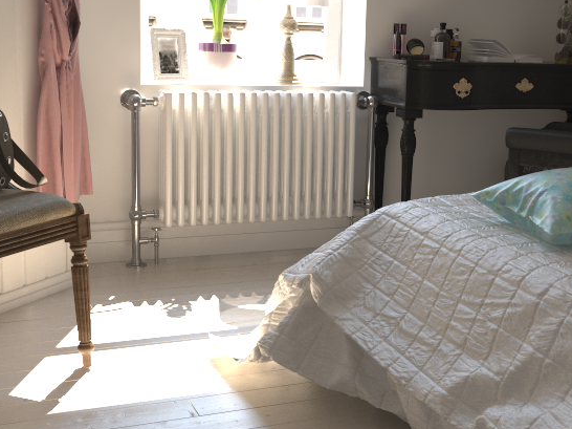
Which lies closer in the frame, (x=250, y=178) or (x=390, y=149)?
(x=250, y=178)

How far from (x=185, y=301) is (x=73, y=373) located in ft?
2.33

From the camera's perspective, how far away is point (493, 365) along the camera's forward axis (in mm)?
1696

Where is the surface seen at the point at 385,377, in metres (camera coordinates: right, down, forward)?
(0.23, 0.38, 2.16)

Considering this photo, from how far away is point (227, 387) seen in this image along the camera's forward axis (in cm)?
245

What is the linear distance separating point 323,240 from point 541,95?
3.68 ft

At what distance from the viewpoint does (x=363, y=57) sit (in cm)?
395

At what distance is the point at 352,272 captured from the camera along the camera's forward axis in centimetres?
224

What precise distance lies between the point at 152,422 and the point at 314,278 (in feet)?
1.66

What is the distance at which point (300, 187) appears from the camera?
3.77m

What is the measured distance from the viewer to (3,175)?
2468 mm

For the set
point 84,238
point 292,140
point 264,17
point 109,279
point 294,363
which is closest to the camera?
point 294,363

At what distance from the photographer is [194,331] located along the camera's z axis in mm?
2893

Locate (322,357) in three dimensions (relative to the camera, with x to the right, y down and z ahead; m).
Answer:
(0.09, 0.35, 2.26)

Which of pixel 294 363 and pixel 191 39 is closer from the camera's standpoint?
pixel 294 363

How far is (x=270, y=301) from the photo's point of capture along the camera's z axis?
100 inches

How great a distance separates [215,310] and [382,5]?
1.59 meters

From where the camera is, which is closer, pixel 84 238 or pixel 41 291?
pixel 84 238

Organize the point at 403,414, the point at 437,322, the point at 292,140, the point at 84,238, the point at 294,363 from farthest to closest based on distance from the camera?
the point at 292,140
the point at 84,238
the point at 294,363
the point at 403,414
the point at 437,322

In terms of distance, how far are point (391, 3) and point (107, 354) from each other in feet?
6.66

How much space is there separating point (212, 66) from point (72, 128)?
2.54 ft

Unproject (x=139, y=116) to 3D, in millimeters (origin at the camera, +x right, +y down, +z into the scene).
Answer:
(-565, -381, 3666)

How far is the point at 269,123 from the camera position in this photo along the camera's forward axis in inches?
147
